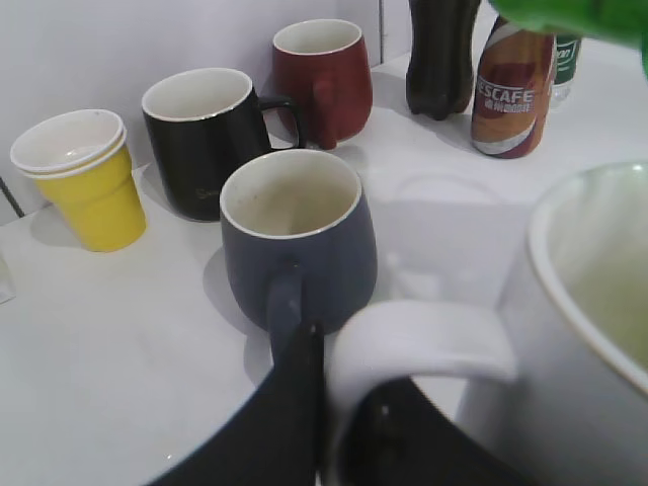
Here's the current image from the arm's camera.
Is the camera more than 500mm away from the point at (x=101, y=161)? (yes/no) no
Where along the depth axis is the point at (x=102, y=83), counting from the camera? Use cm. That's 40.5cm.
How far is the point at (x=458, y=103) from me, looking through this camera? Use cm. It's 45.2cm away.
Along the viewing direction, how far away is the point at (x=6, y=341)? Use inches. Roughly 12.4in.
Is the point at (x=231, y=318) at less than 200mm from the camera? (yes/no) no
